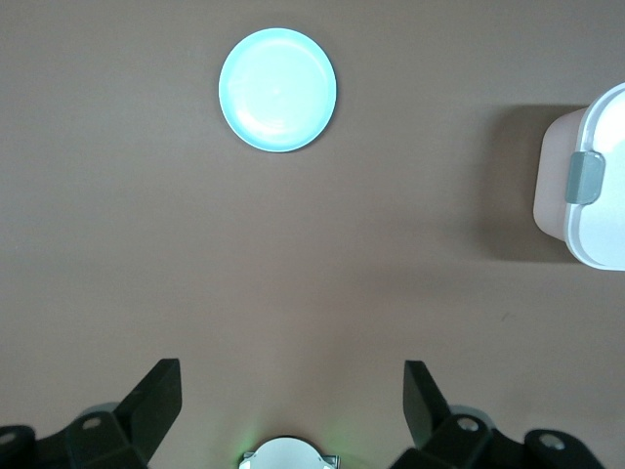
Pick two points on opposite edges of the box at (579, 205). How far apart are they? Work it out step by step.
Actual size ≈ 20.2 cm
Edge pixels: (579, 110), (579, 259)
Size in pixels = 259 − 110 = 149 px
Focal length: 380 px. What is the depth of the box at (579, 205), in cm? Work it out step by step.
Depth = focal length × actual size ÷ size in pixels = 380 × 20.2 ÷ 149 = 51.5 cm
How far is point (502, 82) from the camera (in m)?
0.596
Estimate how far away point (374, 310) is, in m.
0.678
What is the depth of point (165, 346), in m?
0.704
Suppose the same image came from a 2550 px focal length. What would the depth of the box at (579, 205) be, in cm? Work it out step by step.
Depth = focal length × actual size ÷ size in pixels = 2550 × 20.2 ÷ 149 = 345.7 cm
